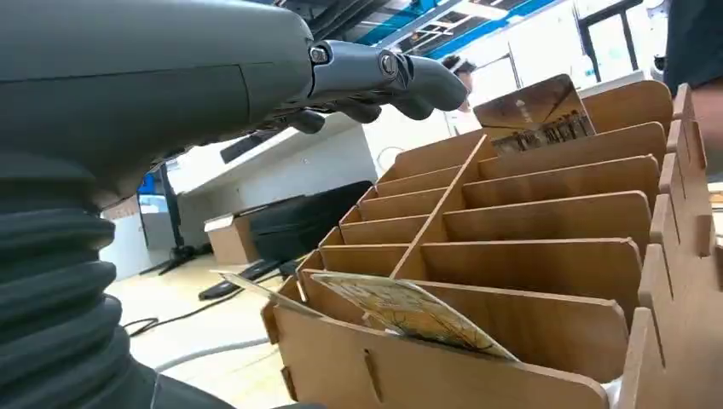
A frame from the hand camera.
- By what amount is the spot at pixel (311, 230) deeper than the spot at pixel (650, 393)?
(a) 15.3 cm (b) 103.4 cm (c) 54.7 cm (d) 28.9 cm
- (c) 54.7 cm
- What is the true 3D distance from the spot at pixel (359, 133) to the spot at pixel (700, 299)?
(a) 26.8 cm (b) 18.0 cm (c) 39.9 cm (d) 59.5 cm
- (d) 59.5 cm
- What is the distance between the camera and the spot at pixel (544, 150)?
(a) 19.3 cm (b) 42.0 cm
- (a) 19.3 cm
